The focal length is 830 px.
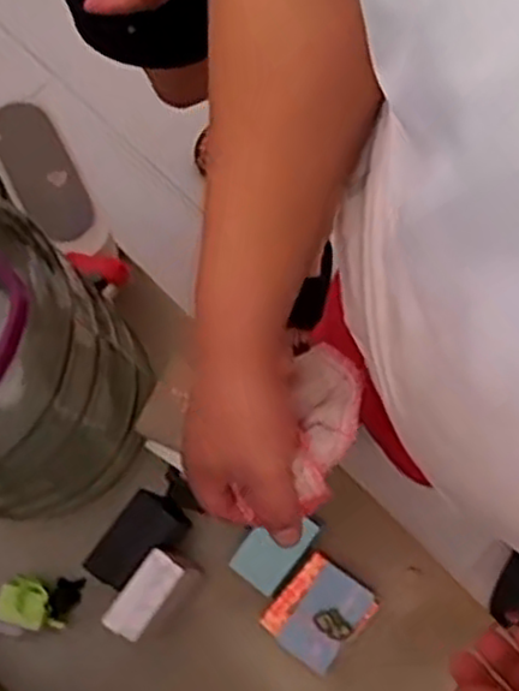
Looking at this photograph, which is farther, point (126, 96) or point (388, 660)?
point (126, 96)

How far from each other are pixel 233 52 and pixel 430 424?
7.74 inches

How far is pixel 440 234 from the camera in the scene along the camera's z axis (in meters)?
0.27

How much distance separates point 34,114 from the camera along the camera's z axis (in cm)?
83.2

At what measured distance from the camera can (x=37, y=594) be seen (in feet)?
2.40

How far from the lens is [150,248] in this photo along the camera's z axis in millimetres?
1669

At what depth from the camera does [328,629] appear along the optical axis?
676 millimetres

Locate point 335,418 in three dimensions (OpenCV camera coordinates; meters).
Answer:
(0.047, 0.045, 0.505)

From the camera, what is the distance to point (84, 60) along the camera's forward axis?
158.7cm

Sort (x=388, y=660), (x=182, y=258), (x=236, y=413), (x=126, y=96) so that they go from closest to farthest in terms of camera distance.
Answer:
(x=236, y=413)
(x=388, y=660)
(x=126, y=96)
(x=182, y=258)

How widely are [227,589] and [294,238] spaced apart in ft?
1.85

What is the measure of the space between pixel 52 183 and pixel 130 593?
377mm

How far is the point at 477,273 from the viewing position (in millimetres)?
265

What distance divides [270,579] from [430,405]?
41.7 cm

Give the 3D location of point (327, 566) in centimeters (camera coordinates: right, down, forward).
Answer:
(5.9, 18.9, 70.1)

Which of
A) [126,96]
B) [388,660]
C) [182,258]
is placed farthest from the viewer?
[182,258]

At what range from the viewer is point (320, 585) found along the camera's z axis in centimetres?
69.4

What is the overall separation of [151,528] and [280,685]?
0.965 ft

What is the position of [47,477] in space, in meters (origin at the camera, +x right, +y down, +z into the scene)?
(-0.181, 0.115, 0.735)

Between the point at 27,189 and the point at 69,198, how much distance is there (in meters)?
0.04

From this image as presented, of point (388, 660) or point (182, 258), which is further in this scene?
point (182, 258)

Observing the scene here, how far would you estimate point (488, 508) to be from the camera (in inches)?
14.79
